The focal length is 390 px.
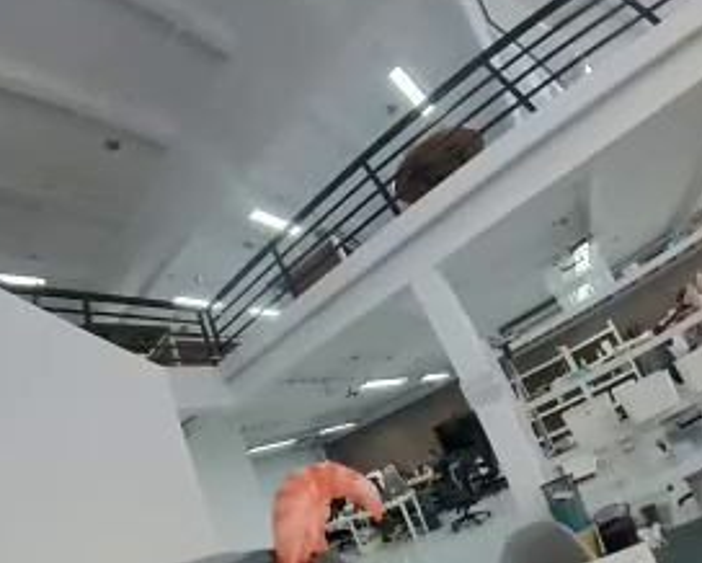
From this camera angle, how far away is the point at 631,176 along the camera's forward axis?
126.53 inches

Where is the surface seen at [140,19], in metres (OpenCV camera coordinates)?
(-1.936, -2.687, 3.297)

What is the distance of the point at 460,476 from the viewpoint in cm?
584.4

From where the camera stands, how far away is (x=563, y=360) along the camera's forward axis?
6.440 metres

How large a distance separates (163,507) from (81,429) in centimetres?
45.5

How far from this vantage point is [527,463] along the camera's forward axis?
228.7cm

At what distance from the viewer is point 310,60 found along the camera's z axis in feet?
14.428

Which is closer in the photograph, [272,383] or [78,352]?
[78,352]

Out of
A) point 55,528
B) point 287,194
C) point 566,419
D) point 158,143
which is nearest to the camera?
point 55,528

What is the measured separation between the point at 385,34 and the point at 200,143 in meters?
2.638

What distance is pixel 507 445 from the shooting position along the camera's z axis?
2383 millimetres

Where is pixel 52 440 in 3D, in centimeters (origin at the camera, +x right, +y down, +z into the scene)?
(-102.4, 50.7, 102.6)

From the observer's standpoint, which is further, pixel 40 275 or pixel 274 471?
pixel 274 471

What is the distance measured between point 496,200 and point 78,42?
408.3 cm

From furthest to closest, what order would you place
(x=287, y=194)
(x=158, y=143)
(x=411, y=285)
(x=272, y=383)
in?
1. (x=287, y=194)
2. (x=158, y=143)
3. (x=272, y=383)
4. (x=411, y=285)

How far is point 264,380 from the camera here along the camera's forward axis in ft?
12.044

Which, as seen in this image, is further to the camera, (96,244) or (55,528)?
(96,244)

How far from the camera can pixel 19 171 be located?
148.57 inches

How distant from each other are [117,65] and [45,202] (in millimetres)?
2081

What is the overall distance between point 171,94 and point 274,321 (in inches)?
113.04

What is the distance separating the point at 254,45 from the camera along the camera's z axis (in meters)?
4.013

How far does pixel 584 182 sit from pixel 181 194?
15.363ft

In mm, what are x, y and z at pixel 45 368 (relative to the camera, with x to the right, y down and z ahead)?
(-1153, 281, 1181)
